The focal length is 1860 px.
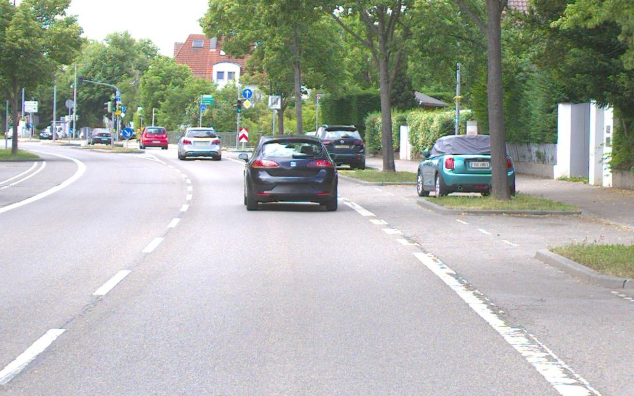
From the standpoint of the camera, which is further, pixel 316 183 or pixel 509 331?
pixel 316 183

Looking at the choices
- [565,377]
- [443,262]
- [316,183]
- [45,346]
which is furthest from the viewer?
[316,183]

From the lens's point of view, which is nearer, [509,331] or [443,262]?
[509,331]

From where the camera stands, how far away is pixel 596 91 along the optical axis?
4257 cm

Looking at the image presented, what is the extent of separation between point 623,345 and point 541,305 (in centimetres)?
290

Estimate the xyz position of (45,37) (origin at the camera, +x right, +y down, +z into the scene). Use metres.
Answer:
(-11.57, -6.81, 79.18)

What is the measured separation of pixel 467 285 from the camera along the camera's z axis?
1852cm

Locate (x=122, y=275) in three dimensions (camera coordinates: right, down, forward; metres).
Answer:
(-2.01, 0.80, 19.25)

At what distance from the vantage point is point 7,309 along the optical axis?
51.4ft

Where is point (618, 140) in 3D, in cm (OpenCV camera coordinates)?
(752, -142, 4620)

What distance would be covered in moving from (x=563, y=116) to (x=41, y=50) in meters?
34.8

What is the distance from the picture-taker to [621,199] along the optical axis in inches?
1515

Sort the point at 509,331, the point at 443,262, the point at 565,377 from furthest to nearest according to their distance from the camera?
the point at 443,262
the point at 509,331
the point at 565,377

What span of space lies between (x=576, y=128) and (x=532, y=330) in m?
36.2

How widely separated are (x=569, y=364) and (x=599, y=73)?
31220 millimetres

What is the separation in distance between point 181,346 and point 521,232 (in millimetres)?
15179

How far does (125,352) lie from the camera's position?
41.5 ft

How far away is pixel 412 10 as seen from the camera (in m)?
55.3

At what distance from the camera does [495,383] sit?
37.4ft

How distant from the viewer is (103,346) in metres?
13.1

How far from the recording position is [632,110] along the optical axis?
4429cm

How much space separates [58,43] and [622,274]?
62961 millimetres
